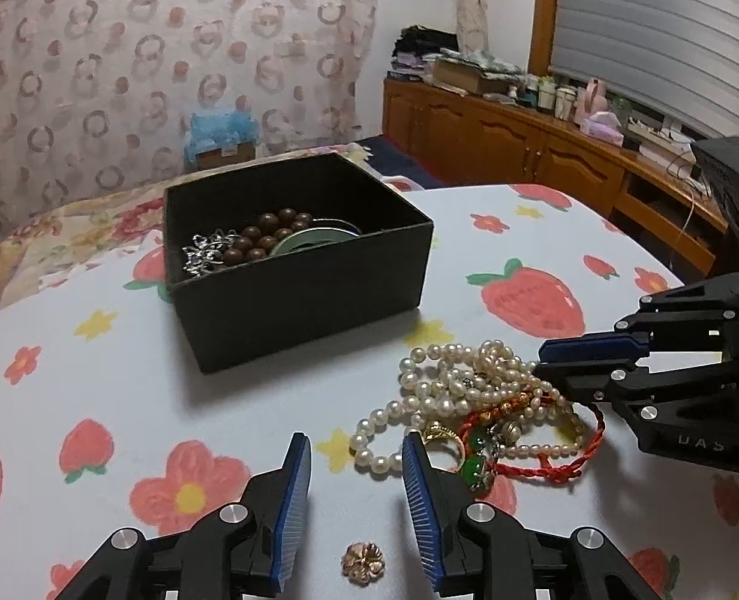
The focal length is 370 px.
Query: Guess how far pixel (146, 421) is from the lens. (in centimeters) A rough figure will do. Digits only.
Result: 15
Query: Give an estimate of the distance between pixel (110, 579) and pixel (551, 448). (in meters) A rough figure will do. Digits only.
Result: 0.17
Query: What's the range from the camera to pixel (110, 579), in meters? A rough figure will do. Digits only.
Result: 0.04
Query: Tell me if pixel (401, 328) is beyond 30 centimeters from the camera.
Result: No.
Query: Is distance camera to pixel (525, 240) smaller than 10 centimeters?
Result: No.
